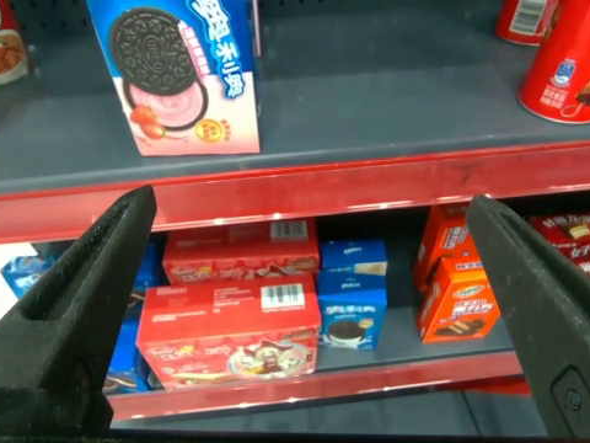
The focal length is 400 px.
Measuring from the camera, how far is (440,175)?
0.326m

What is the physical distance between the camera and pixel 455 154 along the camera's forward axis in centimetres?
32.1

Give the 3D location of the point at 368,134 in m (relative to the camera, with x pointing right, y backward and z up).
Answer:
(0.061, -0.337, 0.072)

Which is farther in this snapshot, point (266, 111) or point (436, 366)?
point (436, 366)

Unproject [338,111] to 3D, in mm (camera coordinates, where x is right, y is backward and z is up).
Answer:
(39, -359, 98)

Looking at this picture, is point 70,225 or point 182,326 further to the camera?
point 182,326

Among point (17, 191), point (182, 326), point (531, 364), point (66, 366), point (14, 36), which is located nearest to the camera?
point (66, 366)

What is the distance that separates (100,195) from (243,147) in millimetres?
124

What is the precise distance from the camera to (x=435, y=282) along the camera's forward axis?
599 mm

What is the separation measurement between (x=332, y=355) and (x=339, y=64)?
1.418 ft

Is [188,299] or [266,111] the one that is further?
[188,299]

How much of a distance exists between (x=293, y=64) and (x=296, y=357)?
40.1cm

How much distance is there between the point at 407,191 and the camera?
33.0 centimetres

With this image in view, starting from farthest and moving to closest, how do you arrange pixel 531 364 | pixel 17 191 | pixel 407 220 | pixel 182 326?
1. pixel 407 220
2. pixel 182 326
3. pixel 17 191
4. pixel 531 364

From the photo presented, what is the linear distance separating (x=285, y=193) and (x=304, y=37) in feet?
0.736

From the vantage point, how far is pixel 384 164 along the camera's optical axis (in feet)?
1.046

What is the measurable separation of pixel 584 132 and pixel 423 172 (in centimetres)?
14.2

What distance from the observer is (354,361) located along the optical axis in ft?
2.067

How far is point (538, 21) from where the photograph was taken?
0.414m

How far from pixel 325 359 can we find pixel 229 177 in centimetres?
41.0

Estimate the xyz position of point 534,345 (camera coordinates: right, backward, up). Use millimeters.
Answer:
(57, -97, -30)

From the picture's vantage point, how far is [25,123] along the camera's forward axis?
0.362 m

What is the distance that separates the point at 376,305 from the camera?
0.598 metres
